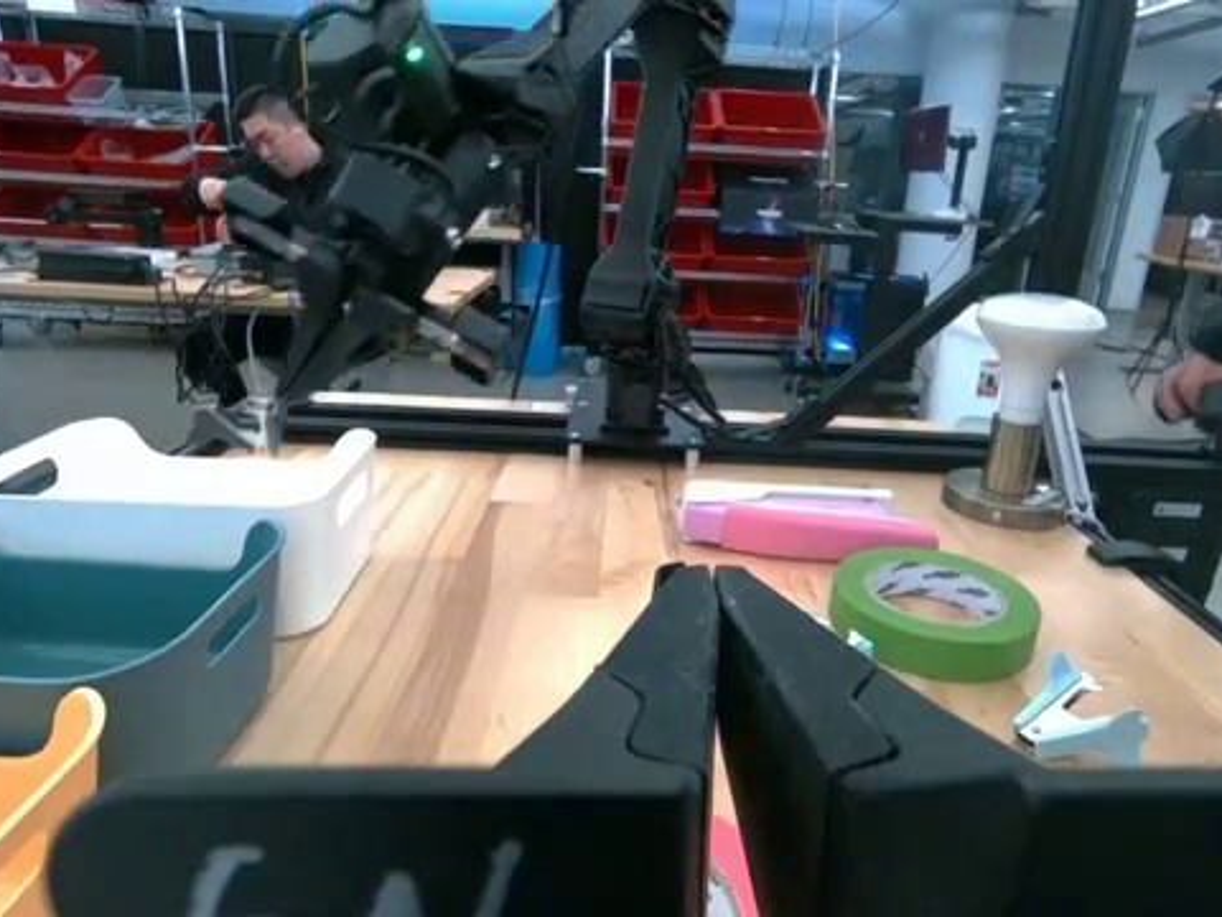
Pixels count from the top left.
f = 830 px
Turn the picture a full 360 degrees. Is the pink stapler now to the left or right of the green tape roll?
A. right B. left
B

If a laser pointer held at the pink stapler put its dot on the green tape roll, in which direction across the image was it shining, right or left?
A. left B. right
B

